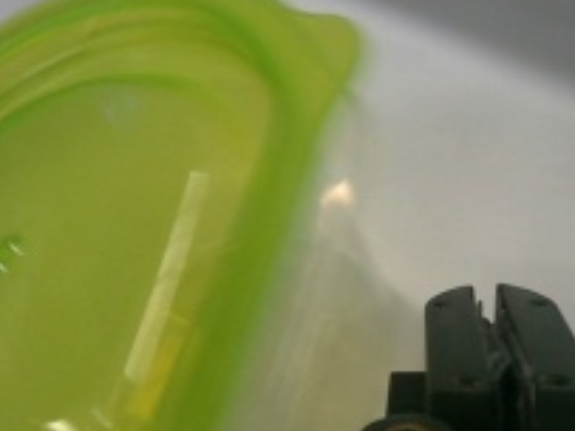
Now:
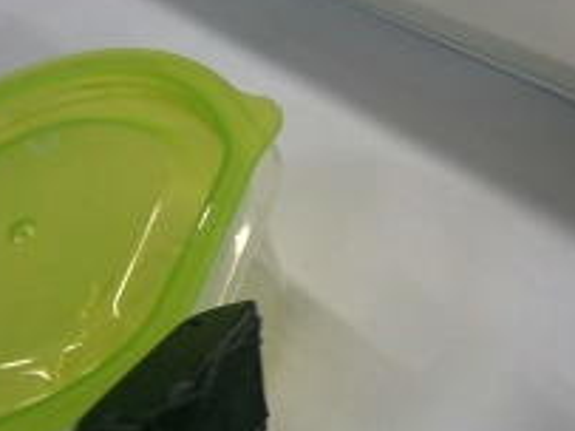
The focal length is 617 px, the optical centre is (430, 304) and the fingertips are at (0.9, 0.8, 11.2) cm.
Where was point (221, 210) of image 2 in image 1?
[276, 191]
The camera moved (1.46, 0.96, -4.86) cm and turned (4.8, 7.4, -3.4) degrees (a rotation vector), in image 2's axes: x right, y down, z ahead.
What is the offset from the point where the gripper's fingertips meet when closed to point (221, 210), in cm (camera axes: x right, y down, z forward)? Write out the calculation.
Same point in image 1: (276, 191)
Lens distortion: too large to triangulate
Depth by eye: about 14.2 cm
Right of the camera = (x - centre x) * depth / focal length = (221 - 430) * 14.2 / 617 = -4.8 cm
Down from the camera = (y - centre y) * depth / focal length = (210 - 304) * 14.2 / 617 = -2.2 cm
Offset = (right, down, depth) - fingertips = (-4.8, -2.2, 14.2) - (0.9, 0.8, 11.2) = (-5.7, -3.0, 3.0) cm
Between the fingers? no
